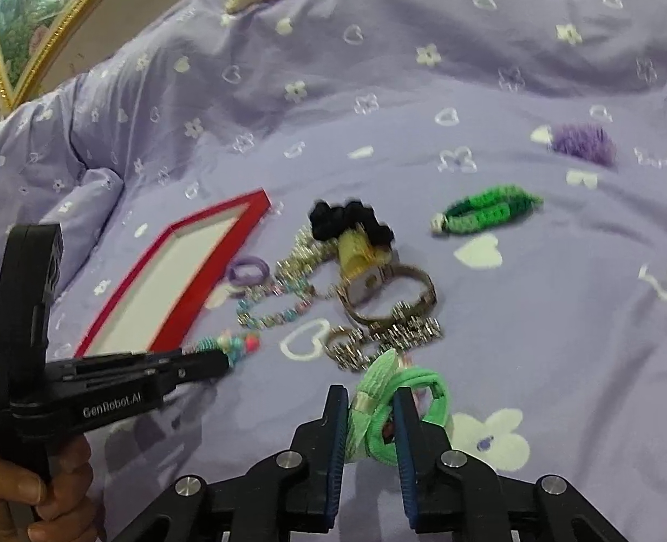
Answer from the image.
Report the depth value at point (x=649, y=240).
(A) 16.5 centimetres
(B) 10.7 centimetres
(A)
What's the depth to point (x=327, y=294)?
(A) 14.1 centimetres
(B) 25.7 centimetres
(B)
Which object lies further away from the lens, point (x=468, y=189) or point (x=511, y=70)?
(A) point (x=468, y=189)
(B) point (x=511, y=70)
(B)
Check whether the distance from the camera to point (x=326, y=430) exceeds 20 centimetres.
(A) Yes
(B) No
(B)
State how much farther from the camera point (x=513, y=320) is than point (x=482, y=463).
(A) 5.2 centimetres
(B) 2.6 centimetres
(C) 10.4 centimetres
(C)
